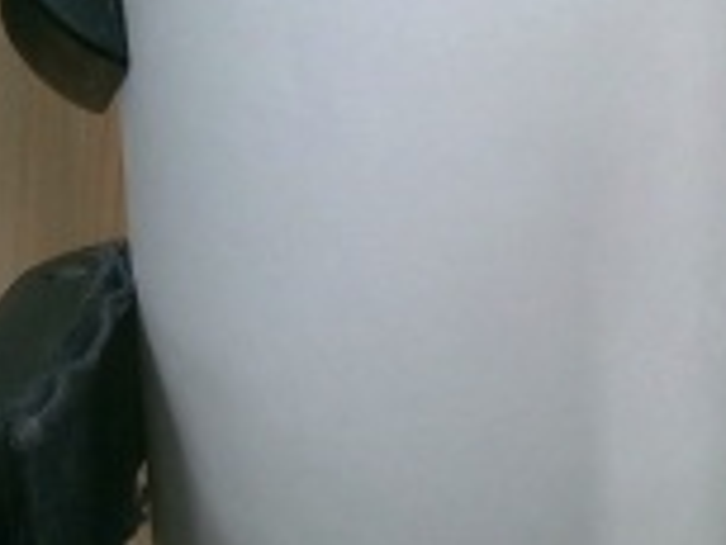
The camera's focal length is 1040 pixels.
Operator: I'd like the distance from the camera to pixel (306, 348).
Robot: 7.5 cm
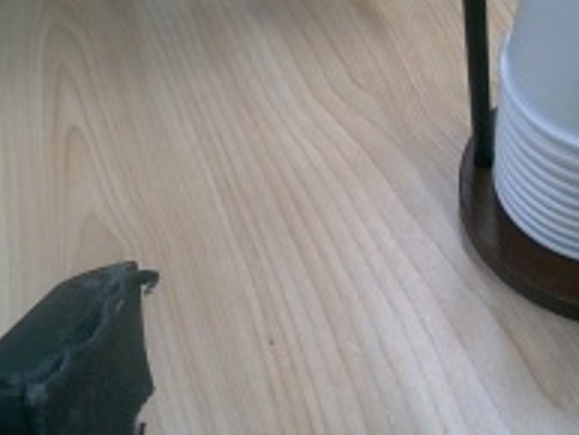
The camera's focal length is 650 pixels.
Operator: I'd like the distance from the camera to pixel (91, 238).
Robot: 26.8 cm
